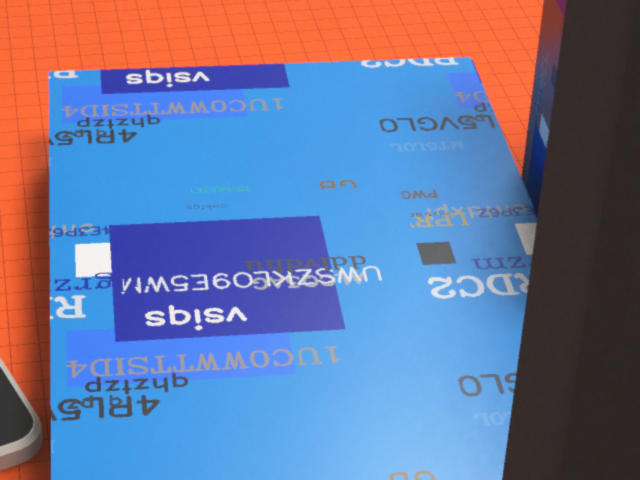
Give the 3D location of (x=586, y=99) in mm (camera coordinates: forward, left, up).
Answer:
(228, -36, 19)

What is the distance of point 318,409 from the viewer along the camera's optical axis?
1.433 feet

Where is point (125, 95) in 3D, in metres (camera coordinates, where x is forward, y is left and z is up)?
(0.561, 0.064, 0.048)

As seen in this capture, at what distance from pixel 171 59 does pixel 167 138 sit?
0.368 ft

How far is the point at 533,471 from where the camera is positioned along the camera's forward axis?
0.267 m

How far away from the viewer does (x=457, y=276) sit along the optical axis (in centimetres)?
48.6

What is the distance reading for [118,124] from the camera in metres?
0.546

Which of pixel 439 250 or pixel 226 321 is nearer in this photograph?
pixel 226 321

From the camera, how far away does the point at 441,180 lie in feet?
1.727

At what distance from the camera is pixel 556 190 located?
23.7 centimetres

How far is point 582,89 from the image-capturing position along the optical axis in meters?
0.227

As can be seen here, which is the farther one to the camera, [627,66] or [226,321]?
[226,321]

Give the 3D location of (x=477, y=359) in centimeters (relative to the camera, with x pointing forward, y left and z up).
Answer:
(45.6, -4.2, -3.2)

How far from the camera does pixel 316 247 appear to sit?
1.624 feet

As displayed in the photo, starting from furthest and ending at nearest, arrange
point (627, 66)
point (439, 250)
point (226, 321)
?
point (439, 250) > point (226, 321) > point (627, 66)

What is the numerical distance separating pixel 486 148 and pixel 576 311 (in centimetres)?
29.8

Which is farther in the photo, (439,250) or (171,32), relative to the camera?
(171,32)

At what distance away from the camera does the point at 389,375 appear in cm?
44.9

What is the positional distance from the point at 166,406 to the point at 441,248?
0.105m

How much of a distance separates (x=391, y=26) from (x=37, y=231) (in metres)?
0.190

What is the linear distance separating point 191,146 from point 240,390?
0.119 m

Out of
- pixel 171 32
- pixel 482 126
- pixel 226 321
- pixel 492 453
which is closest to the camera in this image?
pixel 492 453

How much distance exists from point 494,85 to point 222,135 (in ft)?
0.455
